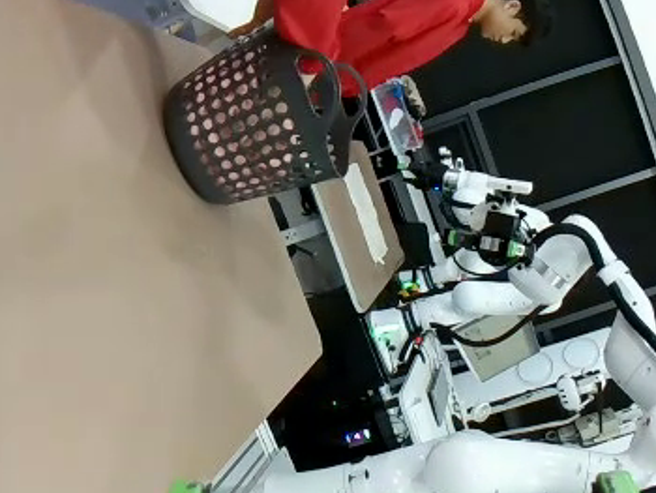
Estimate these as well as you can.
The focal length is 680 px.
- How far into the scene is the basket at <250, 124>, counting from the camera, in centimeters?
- 86.5 cm from the camera.
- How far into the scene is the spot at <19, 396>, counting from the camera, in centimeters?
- 49.3 cm from the camera.
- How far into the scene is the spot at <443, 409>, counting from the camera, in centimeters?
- 255.9 cm from the camera.
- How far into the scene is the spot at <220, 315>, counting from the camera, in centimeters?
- 89.0 cm from the camera.
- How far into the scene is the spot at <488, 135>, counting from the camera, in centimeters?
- 413.6 cm from the camera.
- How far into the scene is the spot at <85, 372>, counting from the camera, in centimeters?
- 58.5 cm from the camera.
